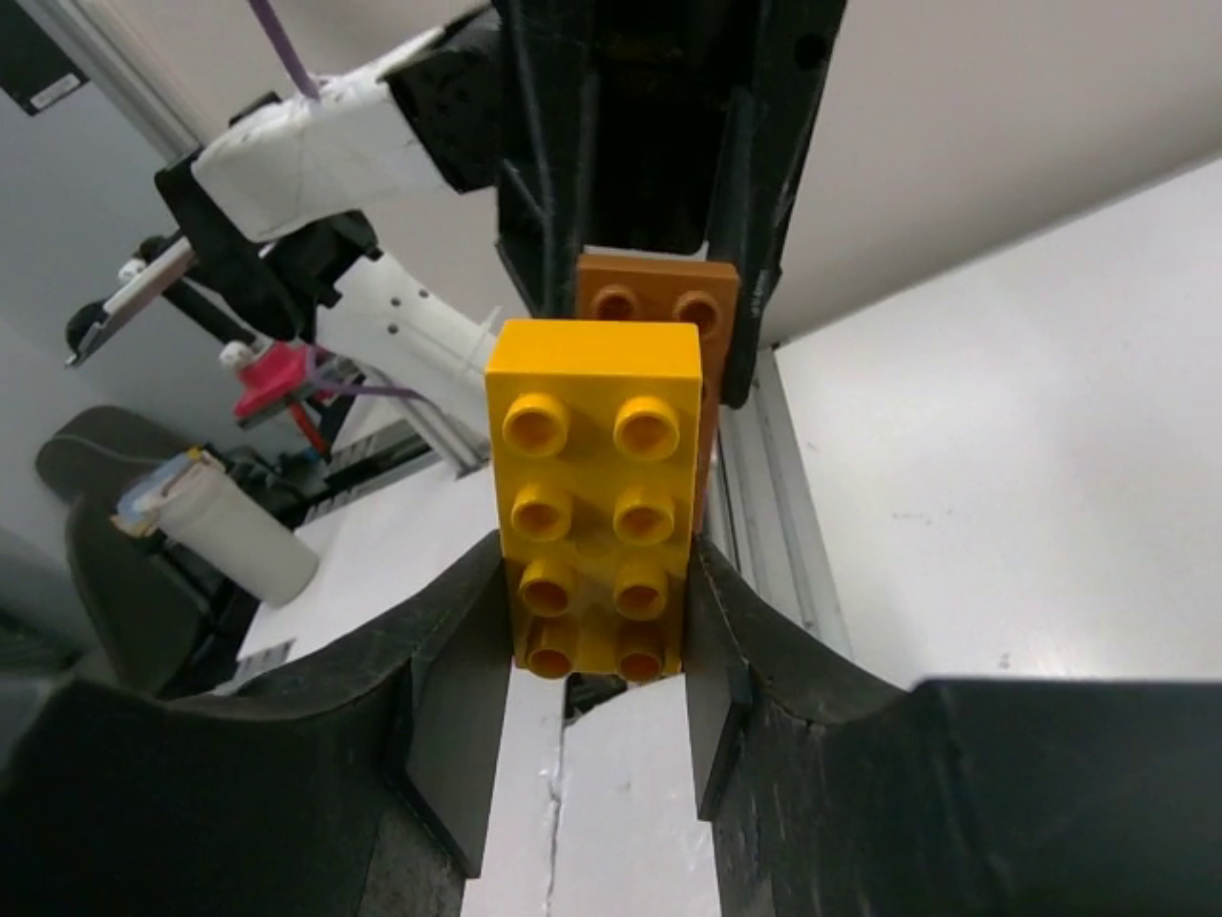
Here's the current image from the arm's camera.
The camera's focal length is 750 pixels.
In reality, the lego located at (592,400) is 1.2 inches wide.
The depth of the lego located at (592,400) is 4.3 inches.
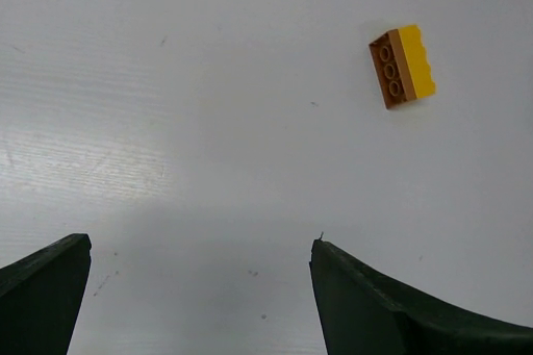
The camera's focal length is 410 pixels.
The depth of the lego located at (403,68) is 13.8 inches.
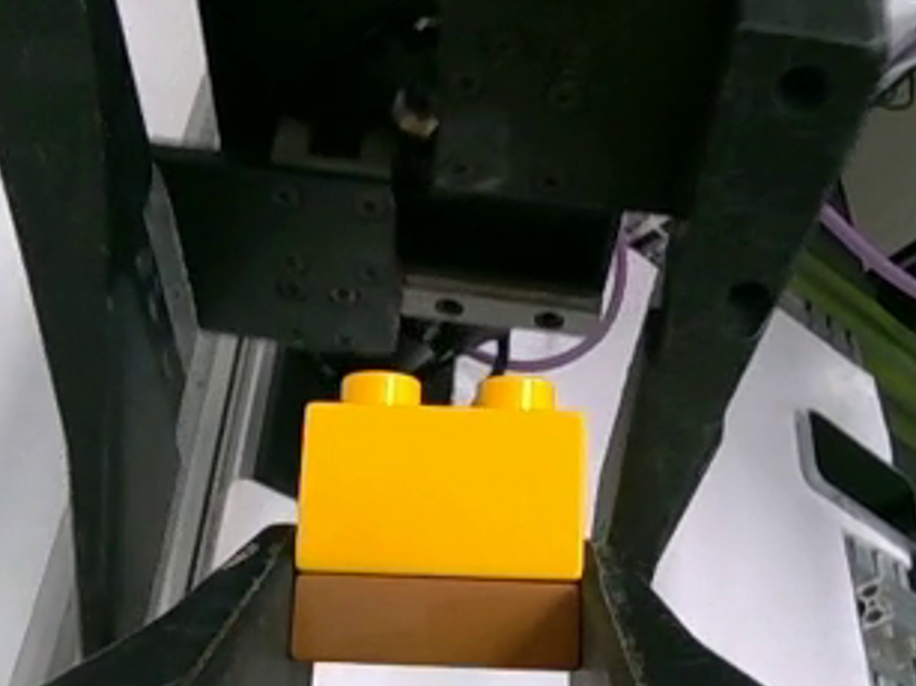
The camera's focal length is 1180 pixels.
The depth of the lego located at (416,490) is 5.2 inches.
